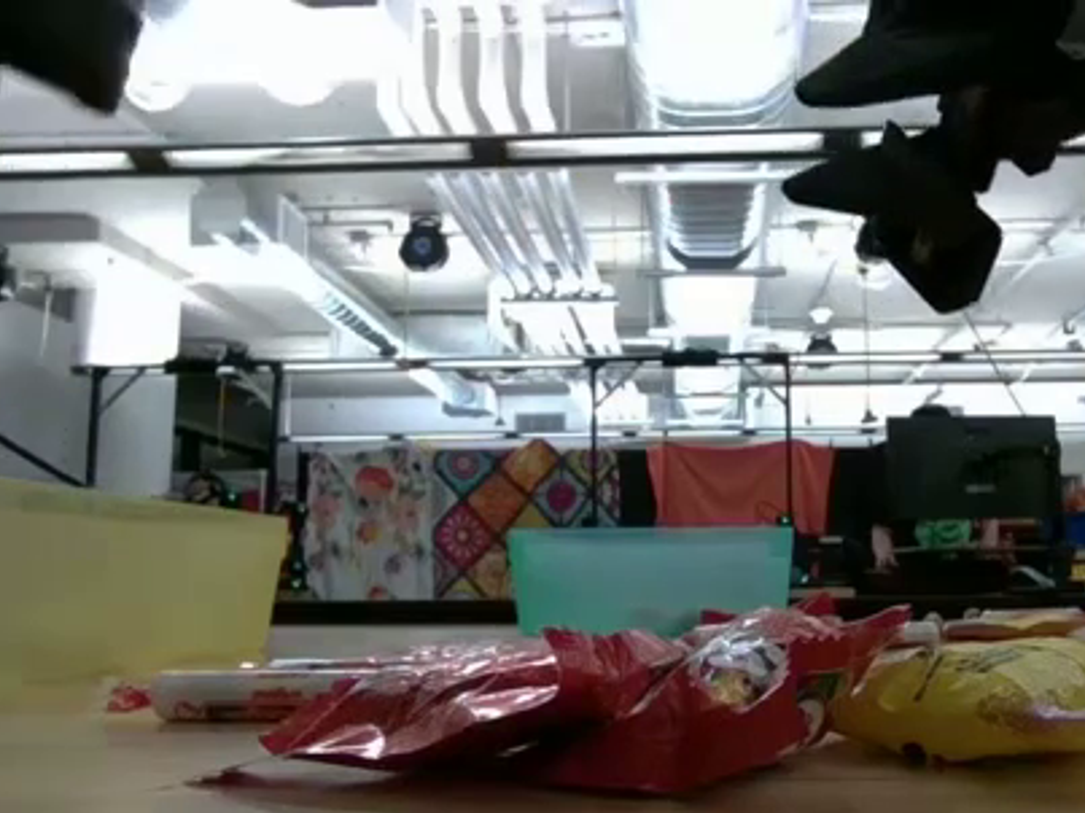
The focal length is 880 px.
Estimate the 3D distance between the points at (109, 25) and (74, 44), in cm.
1.6
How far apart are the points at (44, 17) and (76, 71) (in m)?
0.025
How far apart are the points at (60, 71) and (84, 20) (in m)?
0.031
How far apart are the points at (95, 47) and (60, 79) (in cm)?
3.7
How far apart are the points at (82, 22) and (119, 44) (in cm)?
1.3
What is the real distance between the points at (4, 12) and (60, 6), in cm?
1.9
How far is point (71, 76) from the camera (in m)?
0.362
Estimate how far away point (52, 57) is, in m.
0.350
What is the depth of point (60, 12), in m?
0.336
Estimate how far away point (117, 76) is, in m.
0.351
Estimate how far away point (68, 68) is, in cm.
35.5
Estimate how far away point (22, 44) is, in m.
0.344
